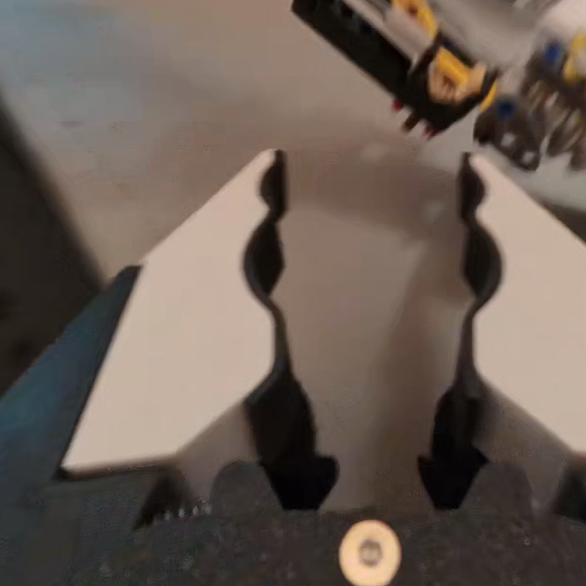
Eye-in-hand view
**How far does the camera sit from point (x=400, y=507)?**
17.0 cm

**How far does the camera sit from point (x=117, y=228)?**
22.1 cm

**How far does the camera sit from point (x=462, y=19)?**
21.5 cm

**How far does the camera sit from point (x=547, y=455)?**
6.3 cm

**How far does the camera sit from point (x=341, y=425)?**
18.1 cm

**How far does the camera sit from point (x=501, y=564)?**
5.1 cm

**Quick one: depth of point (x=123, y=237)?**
21.9 cm

